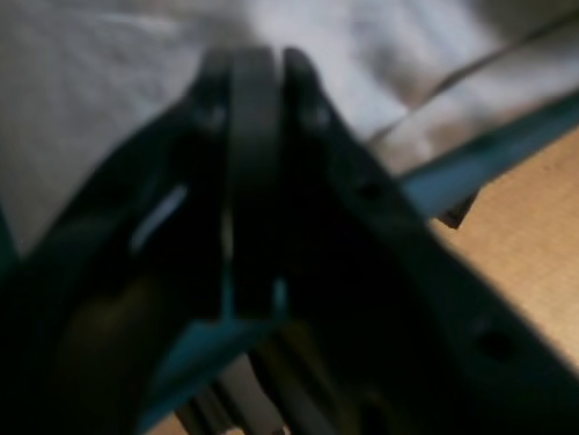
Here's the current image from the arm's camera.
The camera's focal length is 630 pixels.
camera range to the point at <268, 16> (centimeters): 14.5
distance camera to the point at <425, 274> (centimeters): 7.2
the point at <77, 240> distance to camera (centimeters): 7.5
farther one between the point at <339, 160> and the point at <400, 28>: point at <400, 28>
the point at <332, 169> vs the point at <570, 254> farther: point at <570, 254>
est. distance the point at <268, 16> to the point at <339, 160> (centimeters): 7.0
